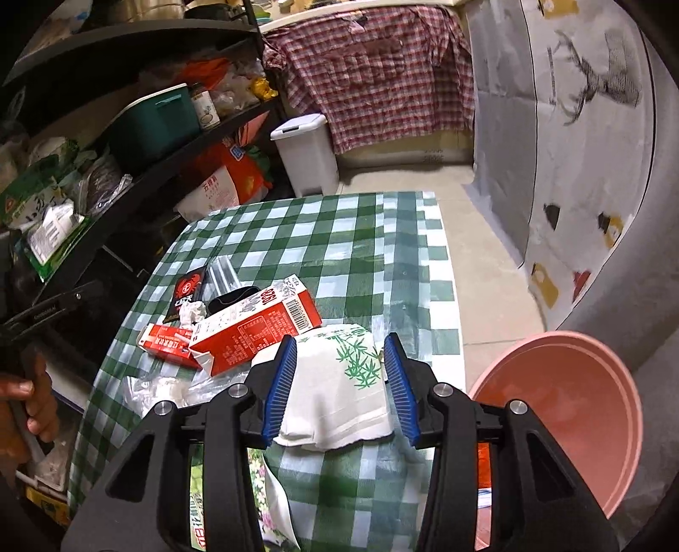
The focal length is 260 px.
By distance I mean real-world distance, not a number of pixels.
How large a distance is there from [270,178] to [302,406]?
1028mm

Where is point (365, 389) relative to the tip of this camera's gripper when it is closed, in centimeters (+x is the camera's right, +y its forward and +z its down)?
(1.6, 2.9, 3.5)

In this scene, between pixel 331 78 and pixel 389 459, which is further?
pixel 331 78

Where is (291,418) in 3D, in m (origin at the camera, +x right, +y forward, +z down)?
(-0.031, 0.151, 0.092)

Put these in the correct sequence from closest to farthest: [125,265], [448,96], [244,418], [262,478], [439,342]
[244,418], [262,478], [439,342], [125,265], [448,96]

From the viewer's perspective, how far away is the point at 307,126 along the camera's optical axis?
808mm

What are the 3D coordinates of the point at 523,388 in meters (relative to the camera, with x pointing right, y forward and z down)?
(0.240, 0.255, 0.143)

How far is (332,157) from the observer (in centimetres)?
102.6

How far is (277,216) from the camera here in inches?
16.31

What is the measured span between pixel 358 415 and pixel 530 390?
271mm

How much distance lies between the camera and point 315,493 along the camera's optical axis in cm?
14.1

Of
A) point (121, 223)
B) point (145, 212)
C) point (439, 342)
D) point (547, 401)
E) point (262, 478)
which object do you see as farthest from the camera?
point (145, 212)

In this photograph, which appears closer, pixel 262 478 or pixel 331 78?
pixel 262 478

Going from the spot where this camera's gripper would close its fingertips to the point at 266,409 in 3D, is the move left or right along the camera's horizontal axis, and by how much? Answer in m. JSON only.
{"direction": "left", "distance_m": 0.023}

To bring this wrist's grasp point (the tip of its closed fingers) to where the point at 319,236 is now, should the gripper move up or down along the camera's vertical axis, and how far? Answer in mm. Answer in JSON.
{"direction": "up", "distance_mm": 93}

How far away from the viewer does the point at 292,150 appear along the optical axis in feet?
2.903

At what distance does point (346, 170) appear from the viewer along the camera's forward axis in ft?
3.930

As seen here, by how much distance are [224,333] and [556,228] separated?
23.64 inches

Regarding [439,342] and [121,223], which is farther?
[121,223]

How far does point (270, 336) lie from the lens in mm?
216

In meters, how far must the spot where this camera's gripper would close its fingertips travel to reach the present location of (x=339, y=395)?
0.048

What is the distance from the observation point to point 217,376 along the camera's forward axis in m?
0.219

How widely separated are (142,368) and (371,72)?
114.3cm

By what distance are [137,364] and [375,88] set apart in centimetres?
113.6

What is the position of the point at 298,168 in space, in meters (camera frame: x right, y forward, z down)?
(-0.157, 0.949, -0.429)

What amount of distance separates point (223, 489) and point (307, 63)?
1183 mm

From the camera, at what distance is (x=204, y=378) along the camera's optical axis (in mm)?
227
